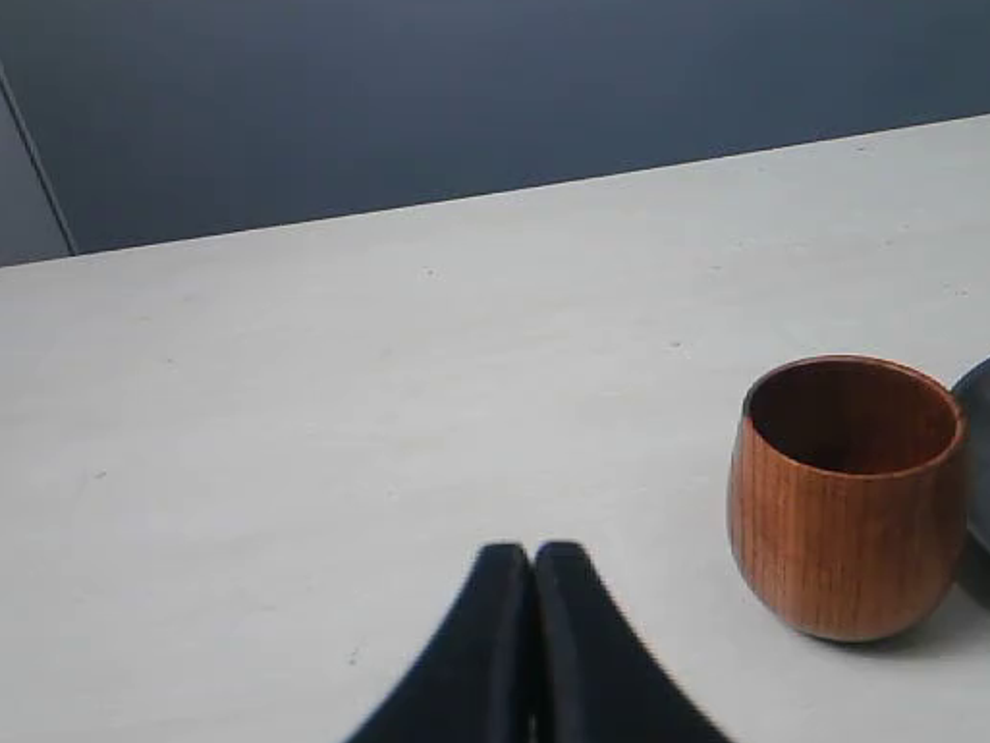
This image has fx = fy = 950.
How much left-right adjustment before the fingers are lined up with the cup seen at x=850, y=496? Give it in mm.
Best guess: 97 mm to the right.

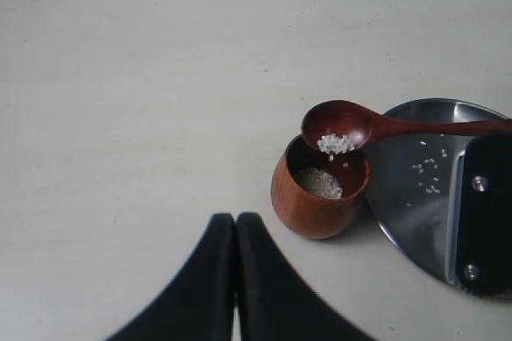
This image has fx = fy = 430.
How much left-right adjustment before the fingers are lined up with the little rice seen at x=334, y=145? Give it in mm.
Best guess: 80 mm to the right.

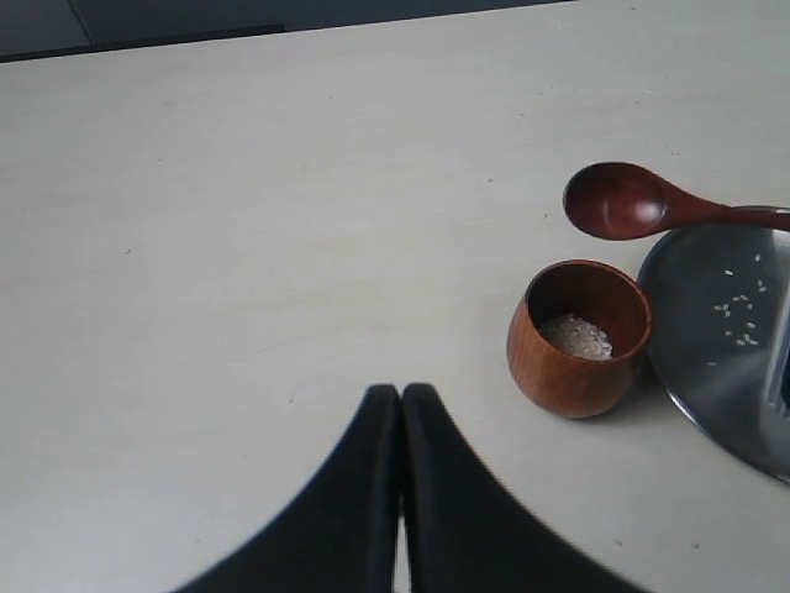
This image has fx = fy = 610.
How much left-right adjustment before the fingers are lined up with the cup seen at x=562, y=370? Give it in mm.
Best guess: 89 mm to the right.

